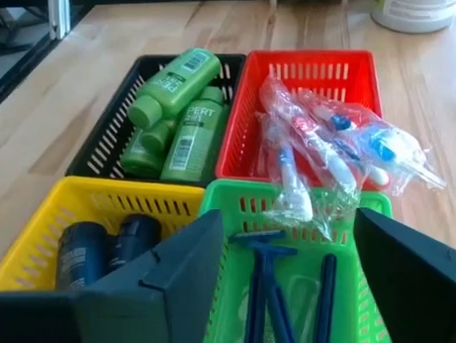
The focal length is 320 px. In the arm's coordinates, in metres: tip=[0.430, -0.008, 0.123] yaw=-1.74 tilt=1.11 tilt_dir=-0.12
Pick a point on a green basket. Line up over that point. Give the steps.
Green basket: at (242, 198)
Where the gripper would land: (299, 325)
Error right in the picture ~ -0.031 m
Error up in the picture ~ 0.065 m
Picture right, in the arm's axes = (cos(yaw), sin(yaw)) = (cos(-1.74), sin(-1.74)) = (-0.168, -0.986)
Picture up, in the arm's axes = (-sin(yaw), cos(yaw)) = (0.986, -0.168)
Move = error right * picture right + error up * picture up = -0.031 * (-0.168, -0.986) + 0.065 * (0.986, -0.168) = (0.069, 0.020) m
Target = tip + move = (0.430, -0.008) + (0.069, 0.020) = (0.499, 0.012) m
Distance to move = sqrt(0.069**2 + 0.020**2) = 0.072 m
Lined up to begin with (within 0.02 m)? 0.072 >= 0.02, so no
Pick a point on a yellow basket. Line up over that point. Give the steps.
Yellow basket: at (93, 199)
Where the gripper would land: (299, 325)
Error right in the picture ~ -0.139 m
Error up in the picture ~ 0.073 m
Picture right, in the arm's axes = (cos(yaw), sin(yaw)) = (cos(-1.74), sin(-1.74)) = (-0.168, -0.986)
Picture up, in the arm's axes = (-sin(yaw), cos(yaw)) = (0.986, -0.168)
Move = error right * picture right + error up * picture up = -0.139 * (-0.168, -0.986) + 0.073 * (0.986, -0.168) = (0.095, 0.125) m
Target = tip + move = (0.430, -0.008) + (0.095, 0.125) = (0.525, 0.117) m
Distance to move = sqrt(0.095**2 + 0.125**2) = 0.157 m
Lined up to begin with (within 0.02 m)? 0.157 >= 0.02, so no
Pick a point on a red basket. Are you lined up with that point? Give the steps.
Red basket: at (334, 73)
Where the gripper would land: (299, 325)
Error right in the picture ~ 0.048 m
Error up in the picture ~ 0.204 m
Picture right, in the arm's axes = (cos(yaw), sin(yaw)) = (cos(-1.74), sin(-1.74)) = (-0.168, -0.986)
Picture up, in the arm's axes = (-sin(yaw), cos(yaw)) = (0.986, -0.168)
Move = error right * picture right + error up * picture up = 0.048 * (-0.168, -0.986) + 0.204 * (0.986, -0.168) = (0.193, -0.082) m
Target = tip + move = (0.430, -0.008) + (0.193, -0.082) = (0.623, -0.090) m
Distance to move = sqrt(0.193**2 + (-0.082)**2) = 0.210 m
Lined up (within 0.02 m)? 0.210 >= 0.02, so no
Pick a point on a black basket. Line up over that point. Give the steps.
Black basket: at (95, 164)
Where the gripper would land: (299, 325)
Error right in the picture ~ -0.149 m
Error up in the picture ~ 0.106 m
Picture right, in the arm's axes = (cos(yaw), sin(yaw)) = (cos(-1.74), sin(-1.74)) = (-0.168, -0.986)
Picture up, in the arm's axes = (-sin(yaw), cos(yaw)) = (0.986, -0.168)
Move = error right * picture right + error up * picture up = -0.149 * (-0.168, -0.986) + 0.106 * (0.986, -0.168) = (0.130, 0.129) m
Target = tip + move = (0.430, -0.008) + (0.130, 0.129) = (0.560, 0.121) m
Distance to move = sqrt(0.130**2 + 0.129**2) = 0.183 m
Lined up to begin with (within 0.02 m)? 0.183 >= 0.02, so no
